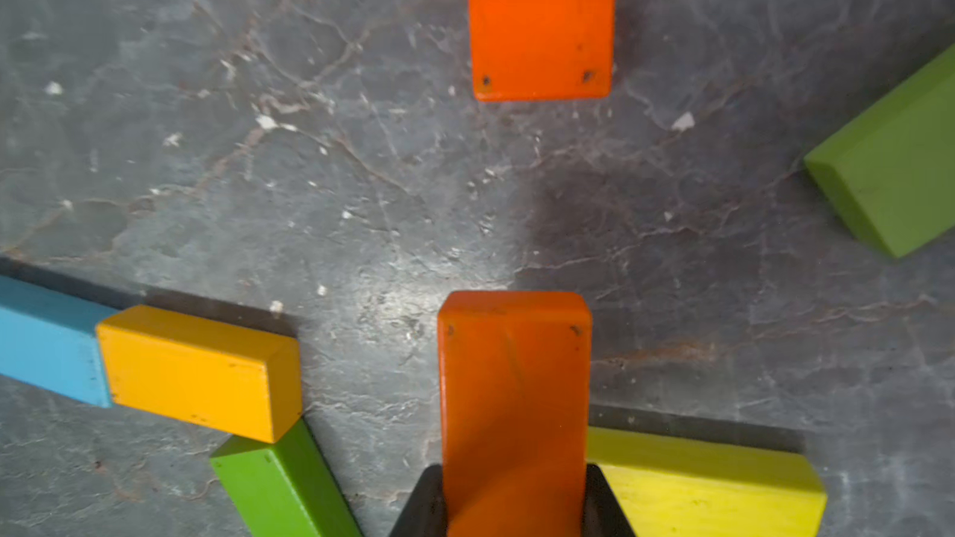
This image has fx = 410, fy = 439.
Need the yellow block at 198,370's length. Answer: I'd say 6.4 cm.
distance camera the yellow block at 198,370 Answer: It's roughly 12.7 cm from the lens.
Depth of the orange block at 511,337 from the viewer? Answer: Maybe 8.4 cm.
